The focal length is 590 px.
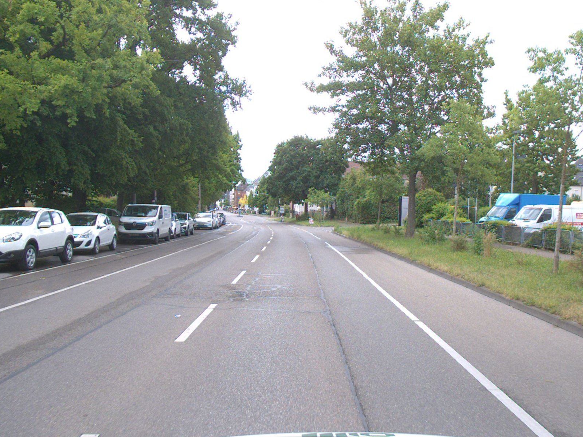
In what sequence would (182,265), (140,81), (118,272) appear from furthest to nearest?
(140,81)
(182,265)
(118,272)

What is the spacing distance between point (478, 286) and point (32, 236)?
11353 mm

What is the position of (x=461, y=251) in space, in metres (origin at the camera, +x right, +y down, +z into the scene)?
(5.98, 1.12, 20.47)

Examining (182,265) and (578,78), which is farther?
(182,265)

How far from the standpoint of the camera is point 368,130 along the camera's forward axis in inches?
1130

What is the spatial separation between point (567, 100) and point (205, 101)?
3524 centimetres

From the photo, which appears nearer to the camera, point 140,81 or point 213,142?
point 140,81

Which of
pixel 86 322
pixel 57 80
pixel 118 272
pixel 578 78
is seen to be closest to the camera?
pixel 86 322

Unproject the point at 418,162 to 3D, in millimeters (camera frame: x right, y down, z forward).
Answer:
(5701, -2376, 26223)

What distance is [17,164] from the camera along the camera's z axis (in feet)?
90.5

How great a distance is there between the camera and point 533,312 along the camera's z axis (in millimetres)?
9422

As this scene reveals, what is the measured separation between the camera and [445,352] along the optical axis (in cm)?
666

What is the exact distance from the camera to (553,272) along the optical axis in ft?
45.4

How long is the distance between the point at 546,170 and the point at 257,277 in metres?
37.3

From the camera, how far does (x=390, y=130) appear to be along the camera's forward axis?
2901 cm

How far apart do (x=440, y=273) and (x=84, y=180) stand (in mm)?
18643

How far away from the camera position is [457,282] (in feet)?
45.7

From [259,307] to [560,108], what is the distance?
7.92 m

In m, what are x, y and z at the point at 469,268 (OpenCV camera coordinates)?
(4.63, 1.24, 15.10)

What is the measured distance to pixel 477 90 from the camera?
28.7m

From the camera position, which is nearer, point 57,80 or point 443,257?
point 443,257

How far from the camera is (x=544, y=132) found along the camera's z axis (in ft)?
44.0

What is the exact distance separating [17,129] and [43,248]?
1102 cm
